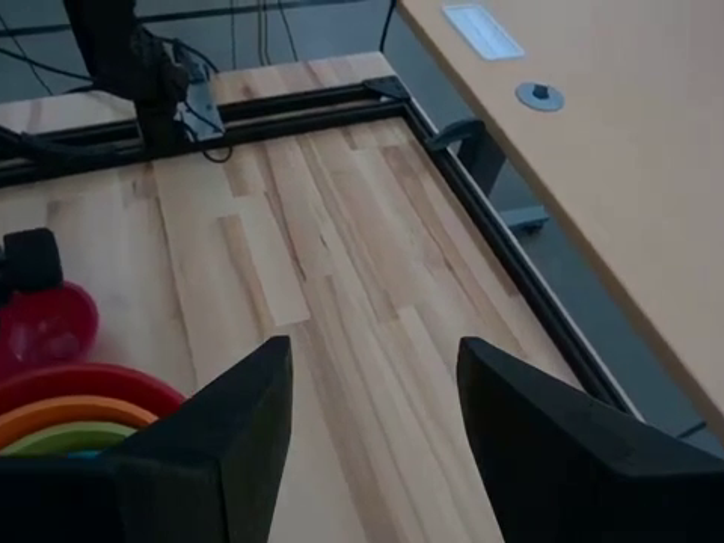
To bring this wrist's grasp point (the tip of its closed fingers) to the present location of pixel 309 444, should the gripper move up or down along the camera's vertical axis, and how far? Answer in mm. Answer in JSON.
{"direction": "down", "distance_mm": 146}

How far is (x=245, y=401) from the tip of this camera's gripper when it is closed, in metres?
0.042

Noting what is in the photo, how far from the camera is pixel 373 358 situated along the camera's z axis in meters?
0.531

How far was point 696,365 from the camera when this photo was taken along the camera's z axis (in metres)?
0.530

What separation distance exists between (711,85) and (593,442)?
1.070 m

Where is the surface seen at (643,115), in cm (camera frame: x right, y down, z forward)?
(44.8, -24.9, 81.4)

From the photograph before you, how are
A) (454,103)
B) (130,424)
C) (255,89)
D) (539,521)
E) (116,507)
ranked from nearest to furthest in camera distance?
(116,507) < (539,521) < (130,424) < (255,89) < (454,103)

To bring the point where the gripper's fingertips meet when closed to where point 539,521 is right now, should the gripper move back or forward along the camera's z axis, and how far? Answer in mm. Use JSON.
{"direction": "back", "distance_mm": 35}

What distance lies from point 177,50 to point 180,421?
0.740 m

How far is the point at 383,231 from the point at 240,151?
0.803ft

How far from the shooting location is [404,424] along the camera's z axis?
0.492 meters

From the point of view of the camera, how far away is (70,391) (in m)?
0.372

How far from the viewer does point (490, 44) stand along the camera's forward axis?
0.904m

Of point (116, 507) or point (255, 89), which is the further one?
point (255, 89)

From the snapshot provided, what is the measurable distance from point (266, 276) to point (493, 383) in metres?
0.508

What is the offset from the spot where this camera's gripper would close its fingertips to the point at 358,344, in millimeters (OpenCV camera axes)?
(-8, 61, 430)

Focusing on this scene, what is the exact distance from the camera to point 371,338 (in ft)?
1.789

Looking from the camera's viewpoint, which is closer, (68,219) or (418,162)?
(68,219)

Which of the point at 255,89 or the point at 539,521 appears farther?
the point at 255,89

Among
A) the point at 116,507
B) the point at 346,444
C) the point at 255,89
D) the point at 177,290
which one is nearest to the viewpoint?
the point at 116,507

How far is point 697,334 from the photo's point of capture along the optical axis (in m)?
0.555

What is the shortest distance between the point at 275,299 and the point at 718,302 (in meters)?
0.507

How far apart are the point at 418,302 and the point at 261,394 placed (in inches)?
20.26

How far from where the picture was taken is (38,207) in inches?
23.49

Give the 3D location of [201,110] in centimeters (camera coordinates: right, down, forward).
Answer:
(-23.4, -23.4, 70.1)

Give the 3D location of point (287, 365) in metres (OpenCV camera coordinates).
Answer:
(-0.014, 0.018, 0.092)

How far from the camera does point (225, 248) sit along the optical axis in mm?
596
